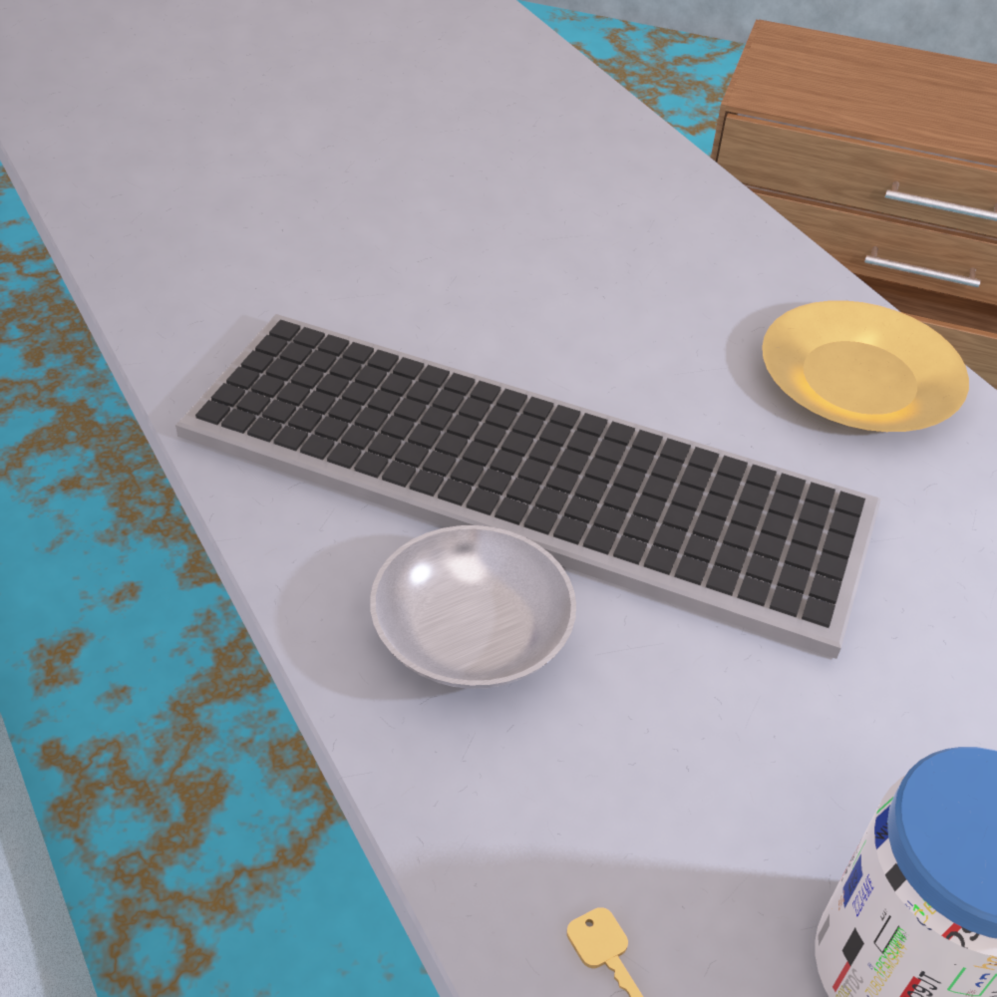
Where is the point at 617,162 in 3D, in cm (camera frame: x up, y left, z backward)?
(29.2, -10.3, -108.0)

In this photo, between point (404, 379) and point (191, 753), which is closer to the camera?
point (404, 379)

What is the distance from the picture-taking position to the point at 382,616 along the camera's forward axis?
0.688 meters

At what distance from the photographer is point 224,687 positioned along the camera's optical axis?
1599 millimetres

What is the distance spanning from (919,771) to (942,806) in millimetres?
17

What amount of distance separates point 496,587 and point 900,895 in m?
0.305

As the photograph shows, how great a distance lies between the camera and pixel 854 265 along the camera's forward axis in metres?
1.757

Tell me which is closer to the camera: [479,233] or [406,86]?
[479,233]

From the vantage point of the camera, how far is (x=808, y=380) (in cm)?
87.9

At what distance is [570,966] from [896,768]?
21.1cm

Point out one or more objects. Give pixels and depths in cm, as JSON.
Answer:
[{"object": "keyboard", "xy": [547, 479], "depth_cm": 78.2}, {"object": "key", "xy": [602, 945], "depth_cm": 58.2}]

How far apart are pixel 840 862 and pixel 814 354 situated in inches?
15.87

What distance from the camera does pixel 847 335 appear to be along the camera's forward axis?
91.4cm

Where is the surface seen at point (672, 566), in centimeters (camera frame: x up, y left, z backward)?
(-4.0, -10.2, -73.3)

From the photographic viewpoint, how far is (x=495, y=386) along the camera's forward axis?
2.745 feet

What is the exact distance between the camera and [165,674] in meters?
1.608

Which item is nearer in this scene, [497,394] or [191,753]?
[497,394]

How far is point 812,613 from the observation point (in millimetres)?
712
